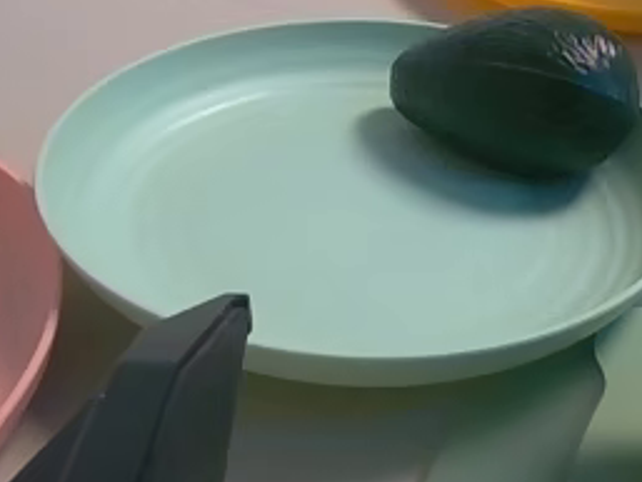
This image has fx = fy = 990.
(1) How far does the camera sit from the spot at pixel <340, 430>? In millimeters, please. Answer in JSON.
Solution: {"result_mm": 240}
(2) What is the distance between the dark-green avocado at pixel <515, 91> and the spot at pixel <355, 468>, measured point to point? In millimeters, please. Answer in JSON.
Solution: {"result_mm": 132}
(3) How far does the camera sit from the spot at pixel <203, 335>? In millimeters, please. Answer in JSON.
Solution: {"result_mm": 112}
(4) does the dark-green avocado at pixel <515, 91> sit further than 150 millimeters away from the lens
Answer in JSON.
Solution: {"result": true}
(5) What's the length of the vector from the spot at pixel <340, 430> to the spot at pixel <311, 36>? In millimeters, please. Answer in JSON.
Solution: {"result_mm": 176}
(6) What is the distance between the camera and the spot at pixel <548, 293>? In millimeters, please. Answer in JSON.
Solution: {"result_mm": 268}
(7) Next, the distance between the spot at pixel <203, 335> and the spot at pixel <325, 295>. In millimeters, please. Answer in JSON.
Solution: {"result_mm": 162}
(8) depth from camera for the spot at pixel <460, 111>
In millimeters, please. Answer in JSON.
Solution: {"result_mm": 314}
